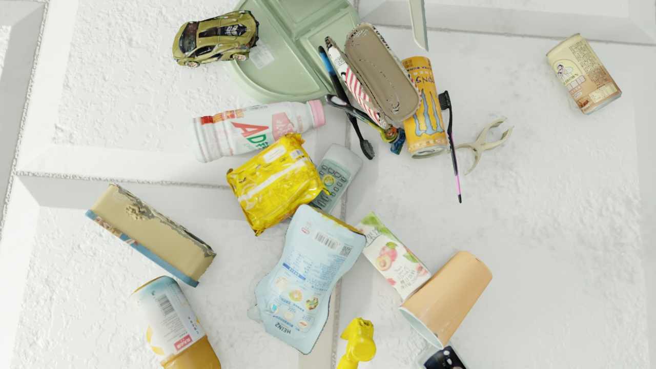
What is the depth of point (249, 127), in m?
0.663
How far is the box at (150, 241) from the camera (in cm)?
64.9
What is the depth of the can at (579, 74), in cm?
72.3
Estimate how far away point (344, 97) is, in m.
0.705
